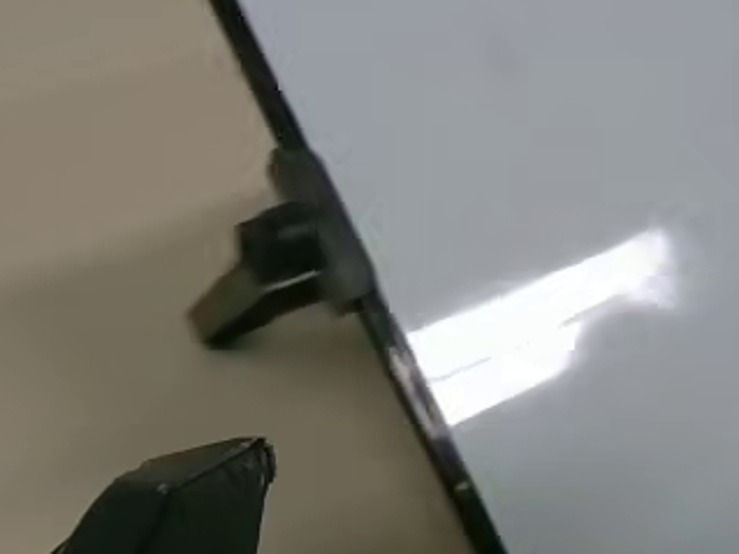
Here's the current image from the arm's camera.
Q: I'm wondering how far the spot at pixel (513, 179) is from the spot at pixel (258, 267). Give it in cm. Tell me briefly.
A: About 5.5 cm apart.
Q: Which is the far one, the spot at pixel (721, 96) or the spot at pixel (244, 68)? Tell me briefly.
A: Looks like the spot at pixel (721, 96).
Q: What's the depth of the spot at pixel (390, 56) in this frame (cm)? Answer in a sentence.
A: I'd say 18.7 cm.
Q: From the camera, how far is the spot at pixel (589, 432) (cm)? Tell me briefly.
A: About 17.2 cm from the camera.
